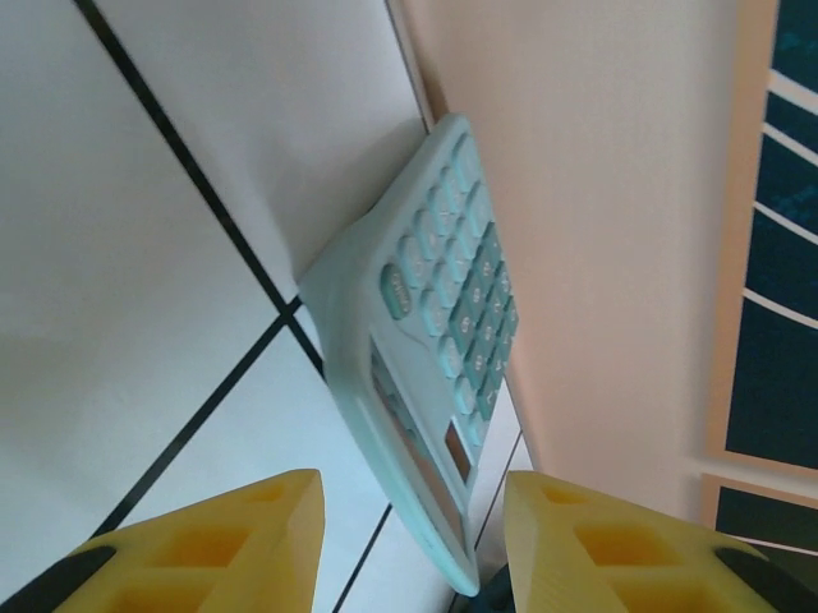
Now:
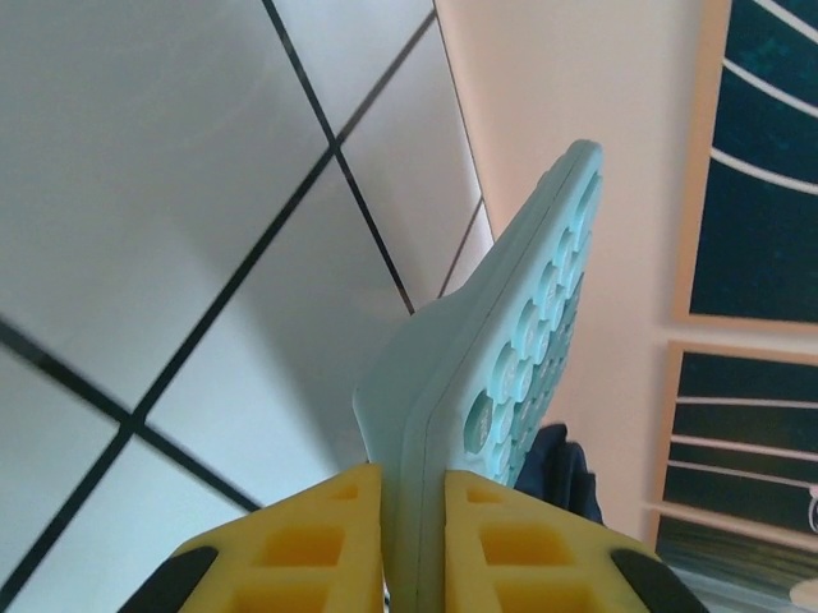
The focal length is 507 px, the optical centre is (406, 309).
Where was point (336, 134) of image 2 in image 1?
[289, 303]
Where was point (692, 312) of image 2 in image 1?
[728, 449]
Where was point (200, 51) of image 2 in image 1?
[100, 259]
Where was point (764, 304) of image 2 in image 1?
[816, 452]
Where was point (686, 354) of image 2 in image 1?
[725, 489]
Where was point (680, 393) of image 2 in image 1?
[719, 528]
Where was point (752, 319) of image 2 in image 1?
[801, 466]
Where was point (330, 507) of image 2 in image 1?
on the gripper
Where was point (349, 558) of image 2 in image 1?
on the gripper
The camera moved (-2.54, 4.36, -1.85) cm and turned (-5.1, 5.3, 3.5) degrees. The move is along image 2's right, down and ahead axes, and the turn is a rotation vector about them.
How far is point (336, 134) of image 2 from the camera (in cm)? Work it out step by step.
Same point in image 1: (289, 303)
Lens distortion: small
Corrected for the turn = (289, 303) rotated by (5.1, -5.3, -3.5) degrees = (236, 266)
Disparity in y = 266 - 134 = 132 px
Pixels from centre = 266 - 309 = -43 px
Depth = (focal length × move down - pixels from centre × move ahead) / disparity = (507 × 4.36 - (-43) × (-1.85)) / 132 = (2210.52 - 79.55) / 132 = 2130.97 / 132 = 16.1 cm
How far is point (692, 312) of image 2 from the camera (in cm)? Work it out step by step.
Same point in image 1: (728, 449)
Lens distortion: small
Corrected for the turn = (728, 449) rotated by (5.1, -5.3, -3.5) degrees = (667, 379)
Disparity in y = 379 - 312 = 67 px
Pixels from centre = 379 - 309 = 70 px
Depth = (focal length × move down - pixels from centre × move ahead) / disparity = (507 × 4.36 - 70 × (-1.85)) / 67 = (2210.52 - (-129.5)) / 67 = 2340.02 / 67 = 34.9 cm
